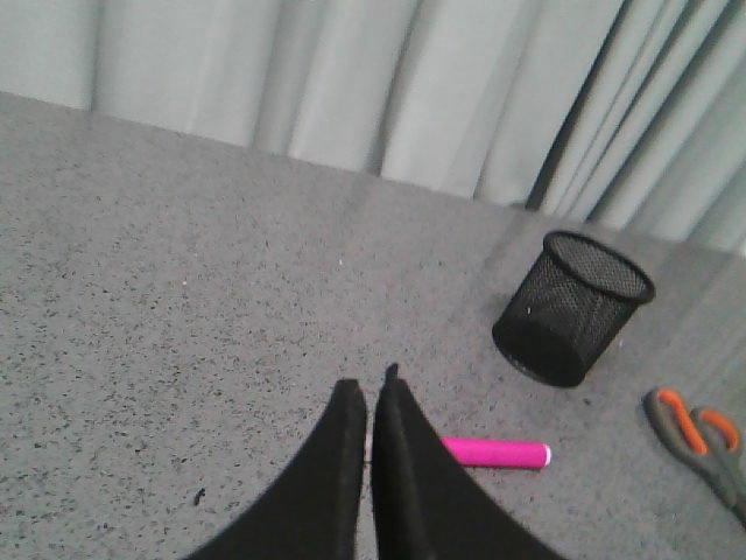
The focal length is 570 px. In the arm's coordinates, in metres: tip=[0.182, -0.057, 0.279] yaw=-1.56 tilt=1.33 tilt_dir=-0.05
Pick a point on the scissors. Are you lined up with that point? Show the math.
Scissors: pixel (703, 438)
Going straight down, the gripper lands: below the image
Error right in the image ≈ 0.321 m
Error up in the image ≈ 0.212 m
Image right, in the arm's axes = (cos(yaw), sin(yaw)) = (cos(-1.56), sin(-1.56)) = (0.011, -1.000)
Image up, in the arm's axes = (-sin(yaw), cos(yaw)) = (1.000, 0.011)
Move = error right × image right + error up × image up = 0.321 × (0.011, -1.000) + 0.212 × (1.000, 0.011) = (0.216, -0.319) m
Target = tip + move = (0.182, -0.057) + (0.216, -0.319) = (0.398, -0.376) m
Distance to move = √(0.216² + (-0.319)²) = 0.385 m
Lined up (within 0.02 m)? 0.385 ≥ 0.02, so no
